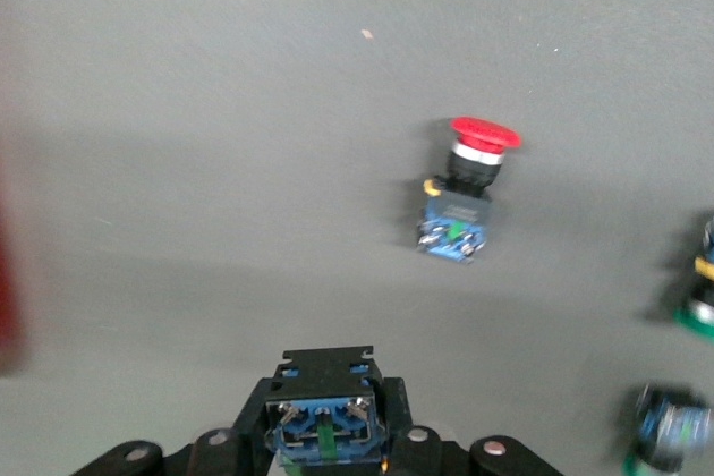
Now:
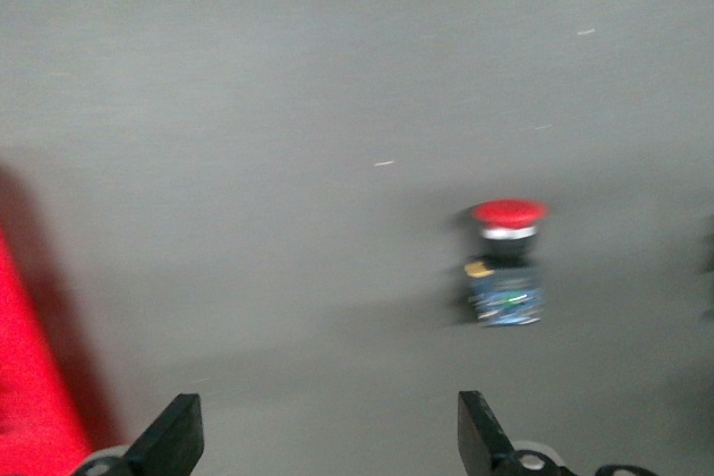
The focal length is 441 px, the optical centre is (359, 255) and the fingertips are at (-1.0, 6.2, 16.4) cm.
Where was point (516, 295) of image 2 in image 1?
[461, 226]
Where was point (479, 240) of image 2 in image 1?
[446, 158]
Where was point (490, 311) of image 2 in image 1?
[432, 235]
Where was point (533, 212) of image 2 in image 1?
[505, 138]
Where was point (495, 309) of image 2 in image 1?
[438, 235]
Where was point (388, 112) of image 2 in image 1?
out of view
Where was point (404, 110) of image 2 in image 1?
out of view
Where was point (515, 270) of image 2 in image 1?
[468, 199]
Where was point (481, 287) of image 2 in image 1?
[432, 207]
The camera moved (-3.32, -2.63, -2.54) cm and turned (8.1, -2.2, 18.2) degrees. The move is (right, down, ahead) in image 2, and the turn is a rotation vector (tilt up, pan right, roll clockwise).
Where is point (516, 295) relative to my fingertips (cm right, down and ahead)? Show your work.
In image 1: (461, 226)
Lens distortion: small
Without the rotation = (461, 226) rotated by (-8.1, 2.2, -18.2) degrees = (474, 254)
Disparity in x = 474 - 516 = -42 px
Pixels from centre = 474 - 359 = 115 px
Depth = (focal length · move right - pixels from centre · move ahead) / disparity = (441 · (-3.32) - 115 · (-2.54)) / (-42) = (-1464.12 - (-292.1)) / (-42) = -1172.02 / (-42) = 27.9 cm
Right of the camera = (x - centre x) · depth / focal length = (516 - 359) · 27.9 / 441 = 9.9 cm
Down from the camera = (y - centre y) · depth / focal length = (295 - 255) · 27.9 / 441 = 2.5 cm
Offset = (right, down, depth) - fingertips = (9.9, 2.5, 27.9) - (-1.0, 6.2, 16.4) = (10.9, -3.7, 11.5) cm
Between the fingers? no
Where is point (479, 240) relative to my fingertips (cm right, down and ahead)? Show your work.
In image 1: (446, 158)
Lens distortion: small
Without the rotation = (446, 158) rotated by (-8.1, 2.2, -18.2) degrees = (437, 196)
Disparity in y = 196 - 240 = -44 px
Pixels from centre = 196 - 255 = -59 px
Depth = (focal length · move down - pixels from centre · move ahead) / disparity = (441 · (-2.63) - (-59) · (-2.54)) / (-44) = (-1159.83 - 149.86) / (-44) = -1309.69 / (-44) = 29.8 cm
Right of the camera = (x - centre x) · depth / focal length = (479 - 359) · 29.8 / 441 = 8.1 cm
Down from the camera = (y - centre y) · depth / focal length = (240 - 255) · 29.8 / 441 = -1.0 cm
Offset = (right, down, depth) - fingertips = (8.1, -1.0, 29.8) - (-1.0, 6.2, 16.4) = (9.1, -7.2, 13.4) cm
Between the fingers? no
